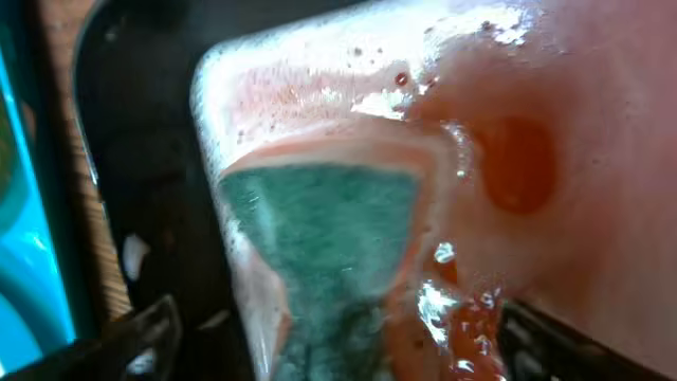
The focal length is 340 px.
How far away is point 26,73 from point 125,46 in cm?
9.4

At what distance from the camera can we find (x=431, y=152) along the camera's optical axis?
0.090m

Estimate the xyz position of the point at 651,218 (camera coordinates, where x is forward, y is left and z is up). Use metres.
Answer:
(0.077, -0.072, -0.007)

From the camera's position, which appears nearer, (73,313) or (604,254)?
(604,254)

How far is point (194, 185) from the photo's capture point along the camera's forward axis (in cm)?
10.9

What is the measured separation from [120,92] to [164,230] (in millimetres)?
39

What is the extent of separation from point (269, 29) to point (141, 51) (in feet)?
0.109

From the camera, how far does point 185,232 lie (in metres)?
0.105

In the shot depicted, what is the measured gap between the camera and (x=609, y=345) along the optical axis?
0.086 metres

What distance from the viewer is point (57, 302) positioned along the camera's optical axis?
173 millimetres

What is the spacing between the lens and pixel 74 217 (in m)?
0.159

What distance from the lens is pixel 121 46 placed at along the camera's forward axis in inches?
3.20

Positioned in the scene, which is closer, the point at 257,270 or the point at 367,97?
the point at 367,97

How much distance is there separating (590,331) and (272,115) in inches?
4.09

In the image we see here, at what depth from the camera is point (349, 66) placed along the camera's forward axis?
0.303ft

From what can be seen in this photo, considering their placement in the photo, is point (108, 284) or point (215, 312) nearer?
point (215, 312)

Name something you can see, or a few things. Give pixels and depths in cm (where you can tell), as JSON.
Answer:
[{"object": "black tray", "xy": [139, 159], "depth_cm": 9.2}, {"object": "soaked green sponge", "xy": [318, 233]}]

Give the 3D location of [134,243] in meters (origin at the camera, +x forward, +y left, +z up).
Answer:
(0.090, 0.053, -0.015)
